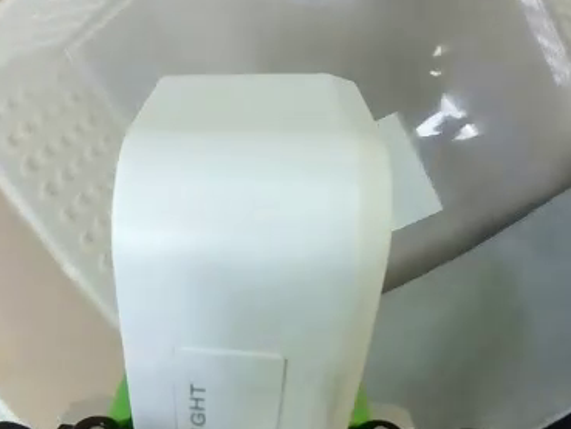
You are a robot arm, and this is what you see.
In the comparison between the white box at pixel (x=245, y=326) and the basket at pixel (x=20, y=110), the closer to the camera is the white box.
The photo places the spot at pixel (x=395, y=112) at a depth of 9 in.
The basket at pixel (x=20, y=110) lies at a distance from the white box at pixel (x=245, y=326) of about 6 in.
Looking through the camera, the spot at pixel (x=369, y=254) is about 3 in away.
